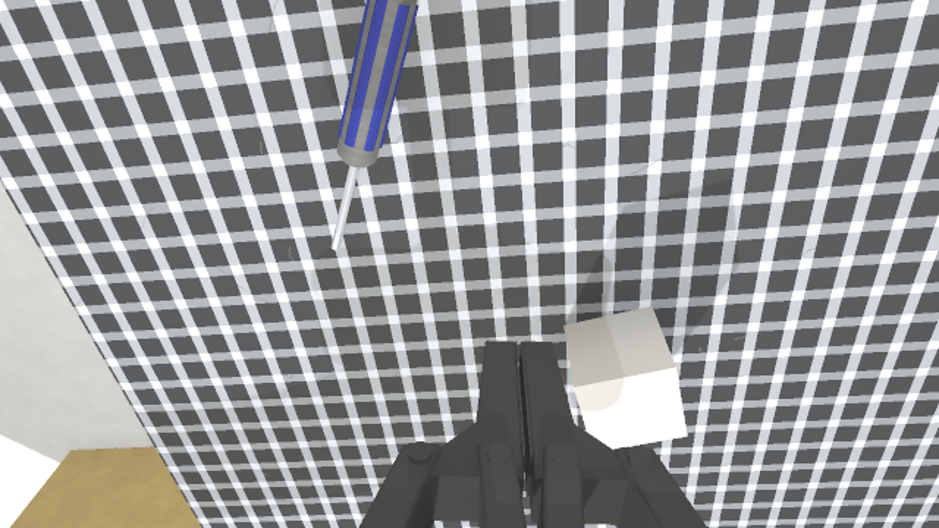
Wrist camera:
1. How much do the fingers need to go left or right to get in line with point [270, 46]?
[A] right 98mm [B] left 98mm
[B]
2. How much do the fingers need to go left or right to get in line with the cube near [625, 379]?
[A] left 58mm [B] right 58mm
[B]
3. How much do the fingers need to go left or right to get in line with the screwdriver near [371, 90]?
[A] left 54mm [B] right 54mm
[A]
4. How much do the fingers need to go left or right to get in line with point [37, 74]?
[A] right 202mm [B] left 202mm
[B]
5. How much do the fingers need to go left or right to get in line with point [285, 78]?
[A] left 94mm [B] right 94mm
[A]
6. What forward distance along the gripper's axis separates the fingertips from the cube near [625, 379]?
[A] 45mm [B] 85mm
[B]
